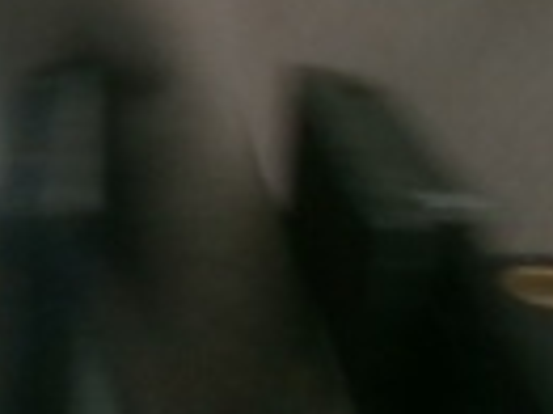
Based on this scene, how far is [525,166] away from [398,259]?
7.2cm

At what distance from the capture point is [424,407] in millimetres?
82

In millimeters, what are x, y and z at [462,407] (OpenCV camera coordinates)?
(14, 15, 76)

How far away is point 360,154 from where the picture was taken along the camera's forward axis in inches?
3.34

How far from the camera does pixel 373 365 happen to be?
81mm

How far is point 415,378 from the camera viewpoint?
0.082 meters

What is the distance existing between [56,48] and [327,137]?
3.1 cm

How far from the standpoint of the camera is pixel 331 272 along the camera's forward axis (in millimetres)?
86

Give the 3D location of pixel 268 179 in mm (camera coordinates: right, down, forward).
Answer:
(-1, -3, 97)

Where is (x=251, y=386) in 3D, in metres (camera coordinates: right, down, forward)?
(-0.003, 0.017, 0.091)

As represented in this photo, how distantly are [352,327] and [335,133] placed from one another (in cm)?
1.8

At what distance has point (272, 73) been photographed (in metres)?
0.117

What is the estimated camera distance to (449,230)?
0.257 feet

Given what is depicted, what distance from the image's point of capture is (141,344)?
0.090 m

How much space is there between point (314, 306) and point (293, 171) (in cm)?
1.4

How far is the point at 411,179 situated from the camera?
0.268 ft

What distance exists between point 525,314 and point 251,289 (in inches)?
1.17

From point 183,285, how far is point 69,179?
0.022 metres
